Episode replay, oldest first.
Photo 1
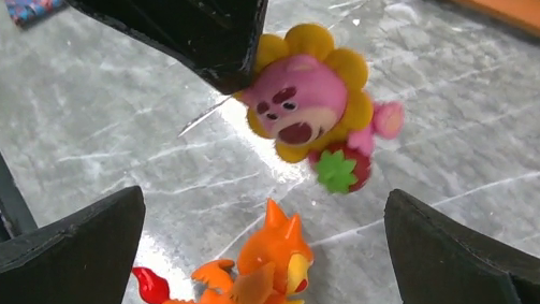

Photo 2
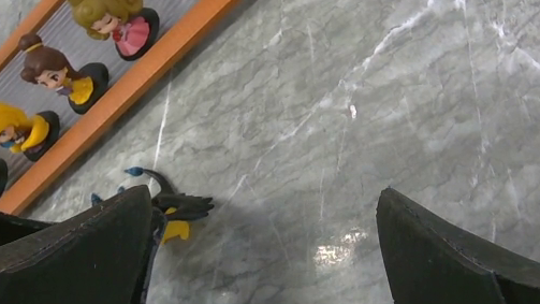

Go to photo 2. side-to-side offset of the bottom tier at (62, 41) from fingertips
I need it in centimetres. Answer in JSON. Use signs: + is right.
{"right_cm": -20.7}
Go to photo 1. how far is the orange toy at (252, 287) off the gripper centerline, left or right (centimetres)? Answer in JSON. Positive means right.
{"right_cm": -0.5}
